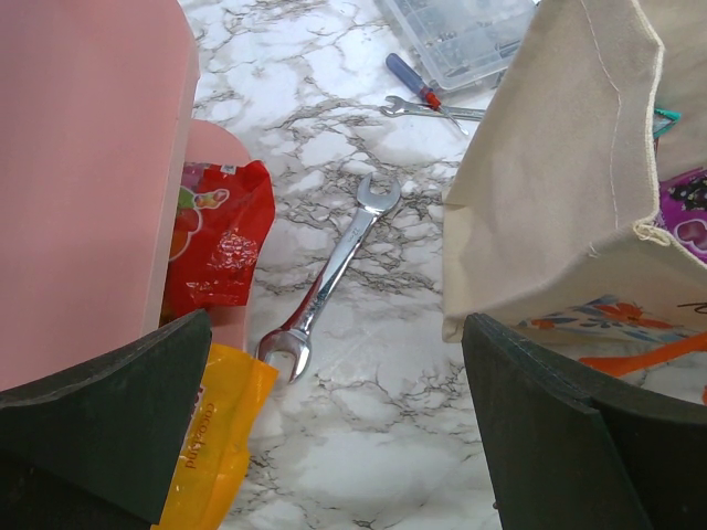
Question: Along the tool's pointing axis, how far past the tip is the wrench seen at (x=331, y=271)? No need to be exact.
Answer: I'd say 18 centimetres.

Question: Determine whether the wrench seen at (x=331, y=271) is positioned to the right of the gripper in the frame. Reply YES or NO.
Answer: NO

